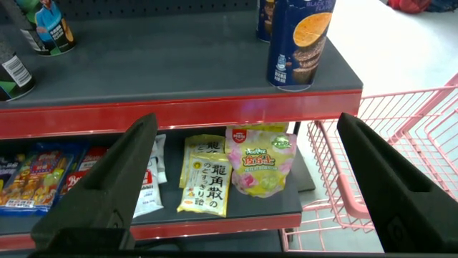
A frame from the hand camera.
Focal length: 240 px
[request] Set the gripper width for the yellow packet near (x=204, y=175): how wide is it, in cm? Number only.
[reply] 11.6
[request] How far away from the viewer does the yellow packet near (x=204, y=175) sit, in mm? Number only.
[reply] 681
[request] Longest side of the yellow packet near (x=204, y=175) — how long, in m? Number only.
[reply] 0.176
